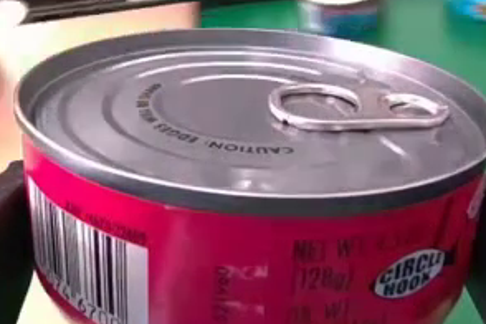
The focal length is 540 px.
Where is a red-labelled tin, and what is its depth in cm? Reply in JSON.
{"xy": [258, 212], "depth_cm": 6.5}
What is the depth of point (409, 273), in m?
0.07
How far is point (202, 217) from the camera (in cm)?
6.6
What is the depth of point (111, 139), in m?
0.08
